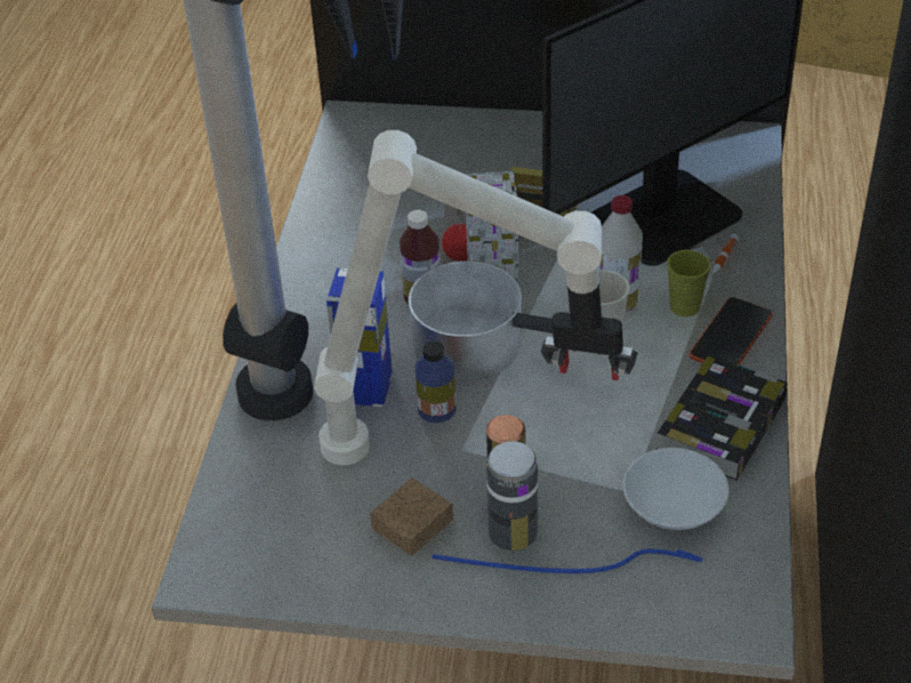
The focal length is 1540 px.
[INFO] nearest pick (the surface at [611, 590], the monitor @ [657, 106]): The surface at [611, 590].
[INFO] the jar @ [512, 495] camera depth: 1.99 m.
[INFO] the cup @ [687, 281] depth estimate: 2.34 m.
